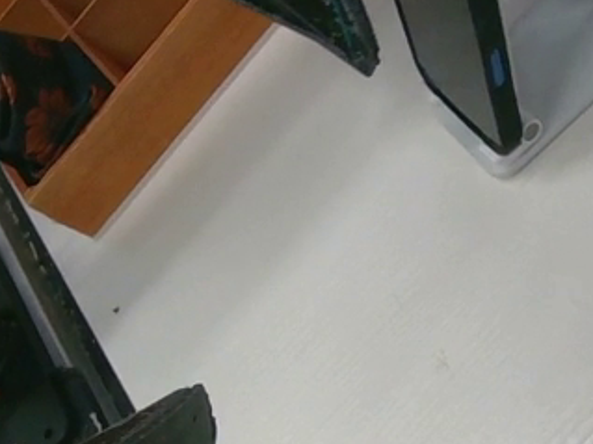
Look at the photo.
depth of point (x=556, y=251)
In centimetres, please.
~33.7 centimetres

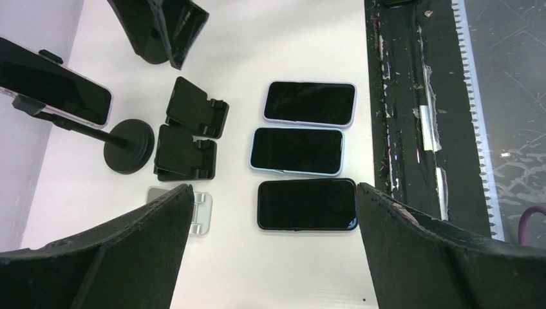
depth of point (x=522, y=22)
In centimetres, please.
~40.1 centimetres

